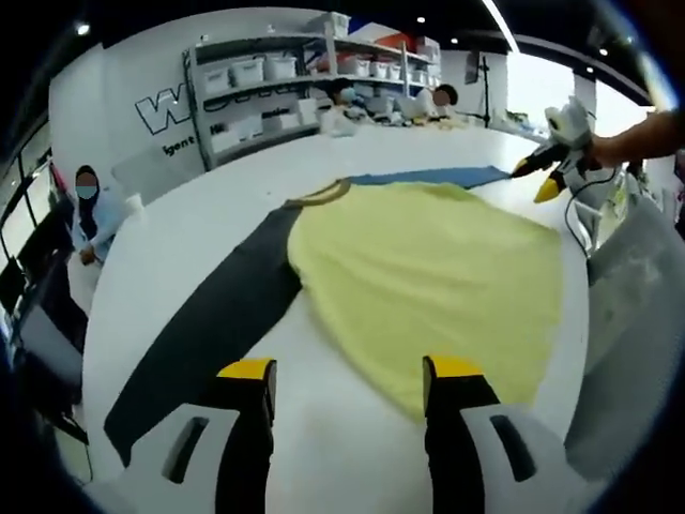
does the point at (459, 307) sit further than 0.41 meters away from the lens no
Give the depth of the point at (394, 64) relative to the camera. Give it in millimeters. approximately 2507 millimeters
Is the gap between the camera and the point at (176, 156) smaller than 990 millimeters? no
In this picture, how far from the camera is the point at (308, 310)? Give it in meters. approximately 0.216 meters
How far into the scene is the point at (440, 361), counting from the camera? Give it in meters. approximately 0.095 meters
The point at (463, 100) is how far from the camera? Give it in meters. approximately 3.717 meters
